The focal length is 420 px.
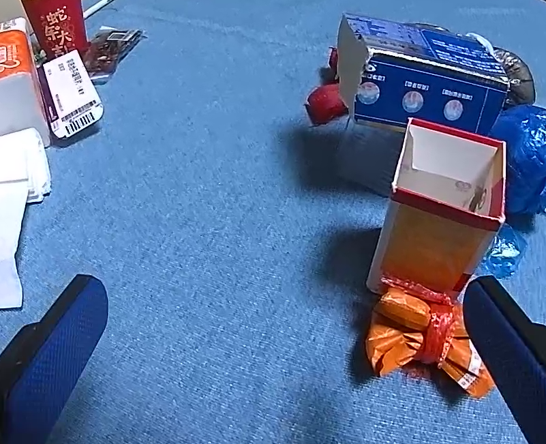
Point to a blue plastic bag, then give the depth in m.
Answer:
(536, 159), 0.200 m

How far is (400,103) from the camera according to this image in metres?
0.198

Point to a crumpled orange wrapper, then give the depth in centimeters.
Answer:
(420, 343), 17.6 centimeters

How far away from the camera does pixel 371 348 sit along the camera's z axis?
0.177m

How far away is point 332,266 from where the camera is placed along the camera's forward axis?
0.747 feet

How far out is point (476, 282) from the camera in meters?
0.104

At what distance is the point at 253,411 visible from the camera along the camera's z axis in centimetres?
17.8

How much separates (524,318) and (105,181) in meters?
0.259

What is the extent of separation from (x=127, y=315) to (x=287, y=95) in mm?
213

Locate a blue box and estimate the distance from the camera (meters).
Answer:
[427,91], 0.195 meters

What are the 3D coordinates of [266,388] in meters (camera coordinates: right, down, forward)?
(-0.003, 0.078, 0.185)

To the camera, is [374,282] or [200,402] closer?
[200,402]

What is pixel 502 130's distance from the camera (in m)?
0.213

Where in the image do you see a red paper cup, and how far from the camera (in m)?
[54, 16], 0.333 m

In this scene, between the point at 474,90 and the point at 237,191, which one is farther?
the point at 237,191

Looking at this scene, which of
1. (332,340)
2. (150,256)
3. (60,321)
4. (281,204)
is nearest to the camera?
(60,321)

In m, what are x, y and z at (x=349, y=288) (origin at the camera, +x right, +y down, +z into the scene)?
(0.040, 0.036, 0.218)

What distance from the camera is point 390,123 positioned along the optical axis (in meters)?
0.204

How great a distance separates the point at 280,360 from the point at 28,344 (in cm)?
13.5

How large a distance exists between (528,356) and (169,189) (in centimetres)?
23.2

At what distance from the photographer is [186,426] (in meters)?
0.173

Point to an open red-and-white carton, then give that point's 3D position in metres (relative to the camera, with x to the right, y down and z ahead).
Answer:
(444, 217), at (0.066, 0.000, 0.151)
